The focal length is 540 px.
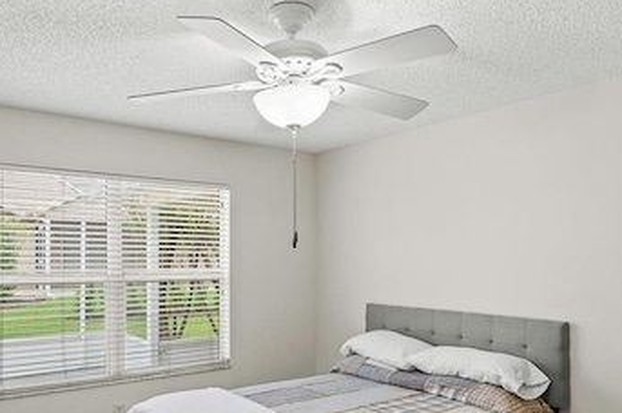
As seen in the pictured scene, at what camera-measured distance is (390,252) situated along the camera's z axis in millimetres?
4252

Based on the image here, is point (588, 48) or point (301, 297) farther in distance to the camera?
point (301, 297)

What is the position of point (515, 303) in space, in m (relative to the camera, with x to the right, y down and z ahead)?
(1.27, 0.62, 3.39)

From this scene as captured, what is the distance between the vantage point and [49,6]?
2.19 metres

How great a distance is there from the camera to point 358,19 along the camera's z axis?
7.63ft

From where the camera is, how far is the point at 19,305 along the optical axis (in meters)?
3.41

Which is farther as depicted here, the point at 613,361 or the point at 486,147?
the point at 486,147

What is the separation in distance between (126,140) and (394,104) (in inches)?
85.7

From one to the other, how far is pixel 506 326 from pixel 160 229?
2532 mm

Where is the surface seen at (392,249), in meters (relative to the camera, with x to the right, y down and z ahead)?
(0.63, 0.35, 4.24)

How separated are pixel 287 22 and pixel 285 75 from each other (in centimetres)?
20

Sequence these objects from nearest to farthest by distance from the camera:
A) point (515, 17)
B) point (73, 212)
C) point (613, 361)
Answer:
1. point (515, 17)
2. point (613, 361)
3. point (73, 212)

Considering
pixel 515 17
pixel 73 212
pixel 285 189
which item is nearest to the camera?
pixel 515 17

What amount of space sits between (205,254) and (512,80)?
8.21ft

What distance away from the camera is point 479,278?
11.9 feet

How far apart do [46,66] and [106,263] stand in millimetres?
1494

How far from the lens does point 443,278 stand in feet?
12.6

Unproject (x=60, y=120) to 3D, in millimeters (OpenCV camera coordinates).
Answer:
(-1682, -560, 3662)

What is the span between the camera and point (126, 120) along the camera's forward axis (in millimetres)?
3809

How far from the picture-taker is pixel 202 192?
4.33 meters

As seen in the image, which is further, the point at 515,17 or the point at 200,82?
the point at 200,82

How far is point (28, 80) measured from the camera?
9.77 ft

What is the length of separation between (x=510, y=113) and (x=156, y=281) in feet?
8.87
